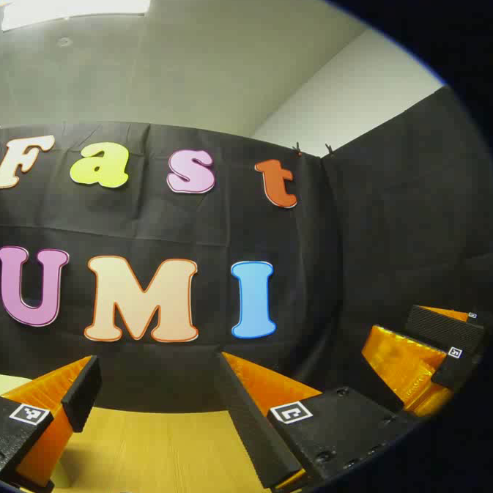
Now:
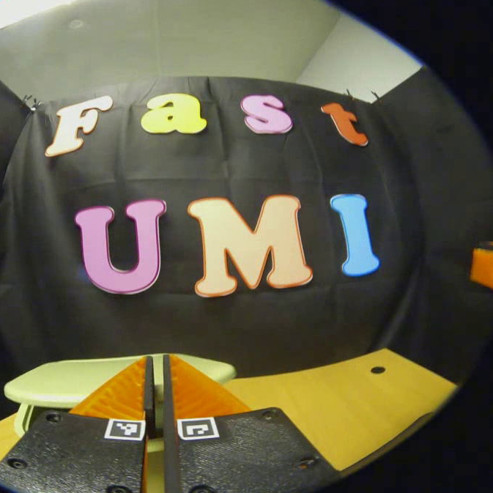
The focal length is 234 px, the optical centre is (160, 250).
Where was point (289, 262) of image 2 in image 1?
[175, 321]
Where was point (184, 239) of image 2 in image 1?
[84, 288]
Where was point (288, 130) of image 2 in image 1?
[208, 190]
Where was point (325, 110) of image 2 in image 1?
[259, 168]
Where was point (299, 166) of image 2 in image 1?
[207, 229]
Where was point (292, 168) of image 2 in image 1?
[200, 231]
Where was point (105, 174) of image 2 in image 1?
[26, 218]
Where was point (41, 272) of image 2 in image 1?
out of view
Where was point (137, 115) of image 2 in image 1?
[69, 161]
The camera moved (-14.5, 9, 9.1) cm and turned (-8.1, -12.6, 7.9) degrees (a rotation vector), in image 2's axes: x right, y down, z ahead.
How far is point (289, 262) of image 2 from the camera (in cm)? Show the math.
In image 1: (175, 321)
Lens distortion: too large to triangulate
Estimated depth ≈ 59.0 cm
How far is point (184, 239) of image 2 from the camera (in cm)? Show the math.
In image 1: (84, 288)
Lens distortion: too large to triangulate
Estimated depth ≈ 65.0 cm
